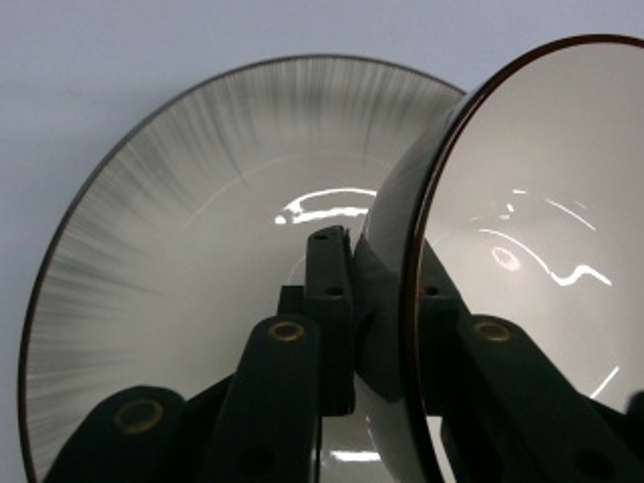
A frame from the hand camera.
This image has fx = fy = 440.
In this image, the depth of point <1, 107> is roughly 8.4 inches.
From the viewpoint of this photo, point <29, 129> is 8.5 inches away.
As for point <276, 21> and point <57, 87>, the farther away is point <276, 21>.
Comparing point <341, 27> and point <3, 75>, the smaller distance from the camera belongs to point <3, 75>.
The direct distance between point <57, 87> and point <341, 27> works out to 6.3 inches.
